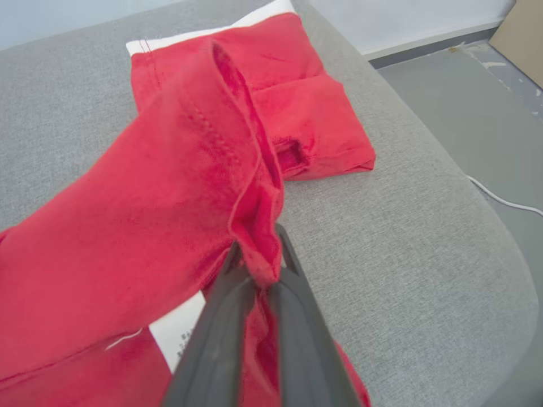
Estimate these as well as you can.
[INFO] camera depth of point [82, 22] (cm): 44.5
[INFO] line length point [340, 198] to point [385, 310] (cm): 8.9
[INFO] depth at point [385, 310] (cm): 17.9
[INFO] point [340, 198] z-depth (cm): 22.1
